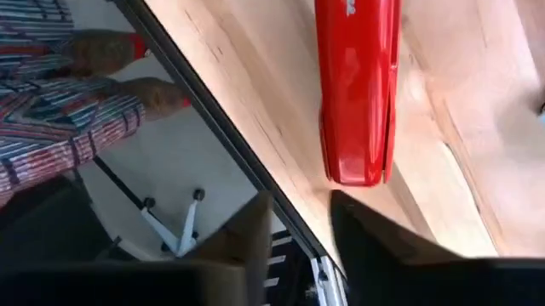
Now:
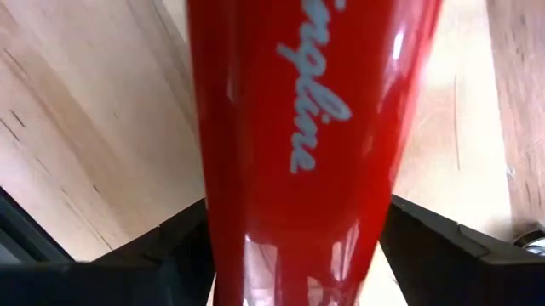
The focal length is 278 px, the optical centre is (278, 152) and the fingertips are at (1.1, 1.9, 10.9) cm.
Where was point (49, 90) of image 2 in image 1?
[234, 32]
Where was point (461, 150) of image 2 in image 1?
[486, 33]
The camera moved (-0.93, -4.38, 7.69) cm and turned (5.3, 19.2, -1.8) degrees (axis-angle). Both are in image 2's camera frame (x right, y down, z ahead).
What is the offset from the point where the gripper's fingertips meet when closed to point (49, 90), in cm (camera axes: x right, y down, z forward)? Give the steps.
Same point in image 1: (234, 32)
Lens distortion: small
With the camera's turn undone = (234, 32) rotated by (-5.3, -19.2, 1.8) degrees = (137, 47)
Parallax in x = 137 - 49 = 88 px
Pixels from centre = 137 - 278 = -141 px
Depth = (focal length × move right - pixels from centre × move ahead) / parallax = (278 × (-0.93) - (-141) × 7.69) / 88 = (-258.54 - (-1084.29)) / 88 = 825.75 / 88 = 9.4 cm
Right of the camera = (x - centre x) × depth / focal length = (49 - 278) × 9.4 / 278 = -7.7 cm
Down from the camera = (y - centre y) × depth / focal length = (90 - 152) × 9.4 / 278 = -2.1 cm
Offset = (right, down, depth) - fingertips = (-7.7, -2.1, 9.4) - (1.1, 1.9, 10.9) = (-8.8, -4.0, -1.5) cm
If I closed now, would that point be between the fingertips? no
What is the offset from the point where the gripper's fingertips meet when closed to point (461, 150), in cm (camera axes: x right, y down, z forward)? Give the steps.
Same point in image 1: (486, 33)
Lens distortion: small
With the camera's turn undone = (486, 33) rotated by (-5.3, -19.2, 1.8) degrees = (365, 83)
Parallax in x = 365 - 461 = -96 px
Pixels from centre = 365 - 278 = 87 px
Depth = (focal length × move right - pixels from centre × move ahead) / parallax = (278 × (-0.93) - 87 × 7.69) / (-96) = (-258.54 - 669.03) / (-96) = -927.57 / (-96) = 9.7 cm
Right of the camera = (x - centre x) × depth / focal length = (461 - 278) × 9.7 / 278 = 6.4 cm
Down from the camera = (y - centre y) × depth / focal length = (150 - 152) × 9.7 / 278 = -0.1 cm
Offset = (right, down, depth) - fingertips = (6.4, -0.1, 9.7) - (1.1, 1.9, 10.9) = (5.3, -2.0, -1.2) cm
If I closed now, would that point be between the fingertips? no
